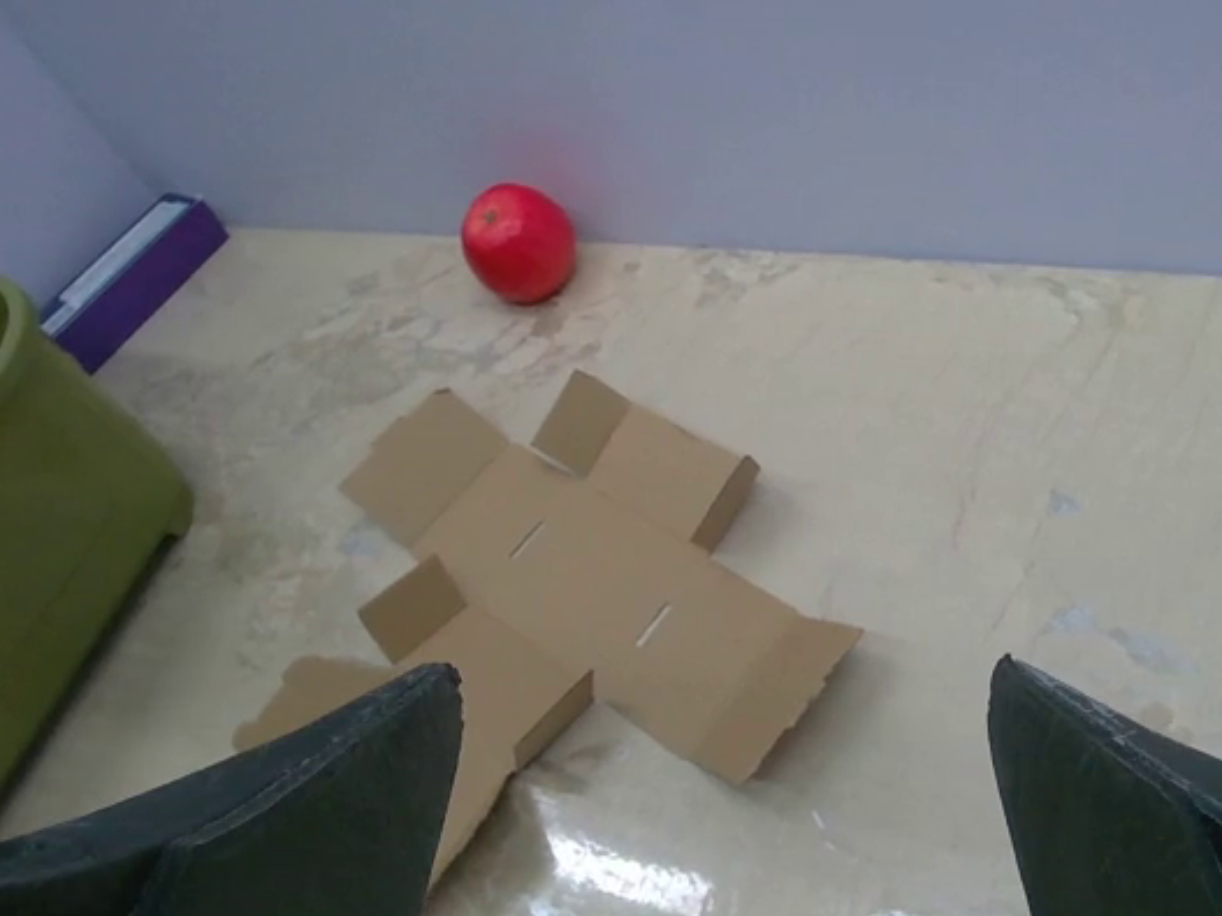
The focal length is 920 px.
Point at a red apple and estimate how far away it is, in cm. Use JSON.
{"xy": [515, 230], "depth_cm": 61.1}
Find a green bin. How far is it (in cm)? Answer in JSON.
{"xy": [77, 497], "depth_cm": 53.3}
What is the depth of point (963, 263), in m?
0.59
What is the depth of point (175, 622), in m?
0.58
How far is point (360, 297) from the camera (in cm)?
71.0
